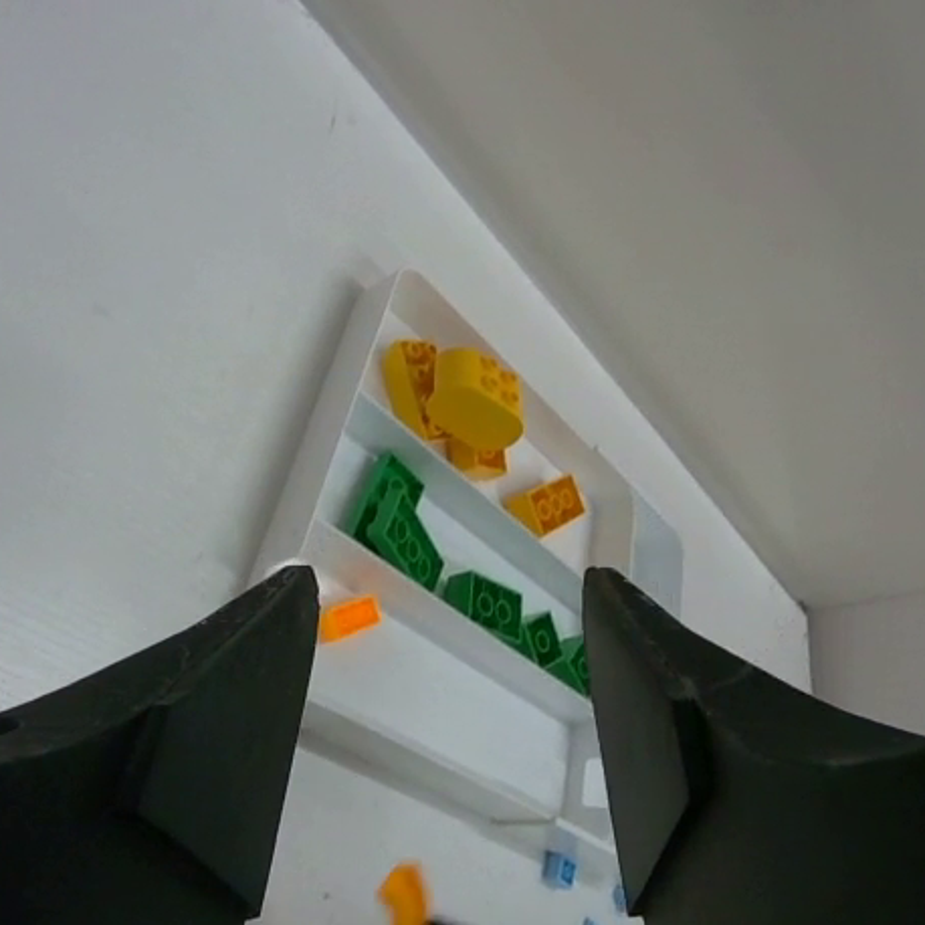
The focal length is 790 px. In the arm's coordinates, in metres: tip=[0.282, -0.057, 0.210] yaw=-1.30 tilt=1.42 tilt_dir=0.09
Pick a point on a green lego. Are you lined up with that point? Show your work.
Green lego: pixel (398, 536)
Going straight down, the gripper lands at: (16, 714)
Offset right in the picture ~ 0.156 m
Offset up in the picture ~ 0.110 m
Picture right, in the arm's axes = (cos(yaw), sin(yaw)) = (cos(-1.30), sin(-1.30)) = (0.267, -0.964)
Picture up, in the arm's axes = (-sin(yaw), cos(yaw)) = (0.964, 0.267)
Move = offset right * picture right + offset up * picture up = 0.156 * (0.267, -0.964) + 0.110 * (0.964, 0.267) = (0.148, -0.121) m
Goal = tip + move = (0.282, -0.057) + (0.148, -0.121) = (0.430, -0.178) m
Length of the move = sqrt(0.148**2 + (-0.121)**2) = 0.191 m
Lined up (within 0.02 m)? 0.191 >= 0.02, so no
